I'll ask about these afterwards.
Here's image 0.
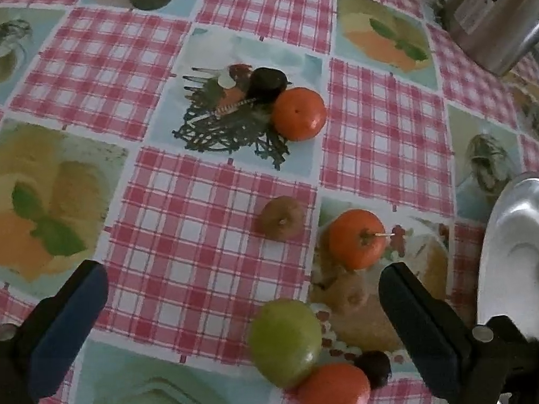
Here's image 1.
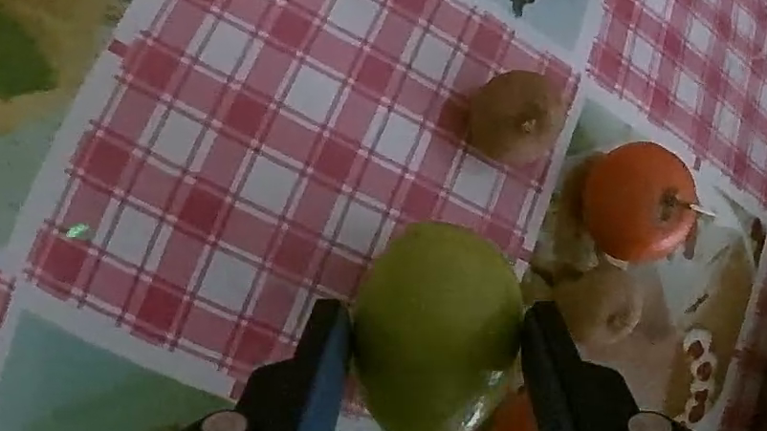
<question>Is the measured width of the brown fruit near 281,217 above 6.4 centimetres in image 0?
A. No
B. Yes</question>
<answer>A.</answer>
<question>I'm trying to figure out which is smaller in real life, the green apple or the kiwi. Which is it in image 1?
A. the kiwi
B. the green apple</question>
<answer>A.</answer>
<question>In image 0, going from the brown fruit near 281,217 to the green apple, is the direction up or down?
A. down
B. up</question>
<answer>A.</answer>
